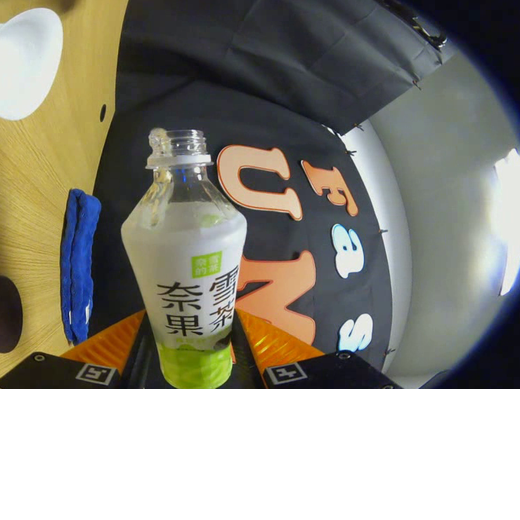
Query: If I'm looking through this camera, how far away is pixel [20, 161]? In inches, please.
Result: Close to 5 inches.
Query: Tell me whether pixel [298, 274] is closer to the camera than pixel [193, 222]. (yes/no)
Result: no
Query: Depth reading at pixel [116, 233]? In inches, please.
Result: Close to 18 inches.
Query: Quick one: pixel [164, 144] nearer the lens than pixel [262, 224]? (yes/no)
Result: yes
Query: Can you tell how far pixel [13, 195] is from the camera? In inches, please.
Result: It's 5 inches away.
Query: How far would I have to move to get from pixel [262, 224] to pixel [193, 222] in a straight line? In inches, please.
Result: About 23 inches apart.
